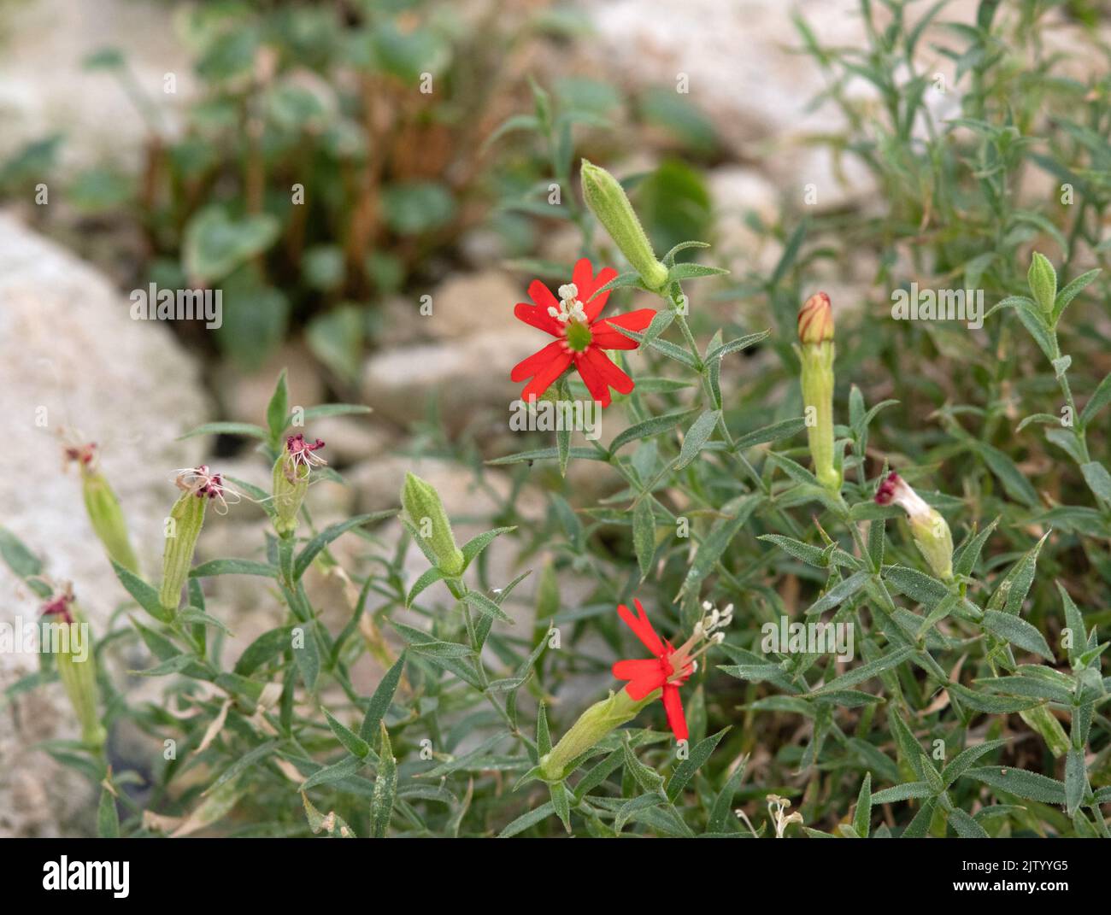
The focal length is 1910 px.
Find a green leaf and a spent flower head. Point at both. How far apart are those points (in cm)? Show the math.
Green leaf: pixel (866, 671), depth: about 26.4 cm
Spent flower head: pixel (921, 523), depth: about 25.2 cm
Difference in the image plane: about 2.2 cm
Depth difference = 26.4 - 25.2 = 1.2 cm
Straight-line distance = sqrt(difference in the image plane^2 + depth difference^2) = sqrt(2.2^2 + 1.2^2) = 2.5 cm
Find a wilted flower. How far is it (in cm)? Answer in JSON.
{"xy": [74, 662], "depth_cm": 30.3}
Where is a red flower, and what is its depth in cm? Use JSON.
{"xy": [578, 334], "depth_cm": 26.5}
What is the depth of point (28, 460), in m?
0.401
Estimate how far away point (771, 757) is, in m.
0.332
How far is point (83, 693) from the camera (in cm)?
30.7
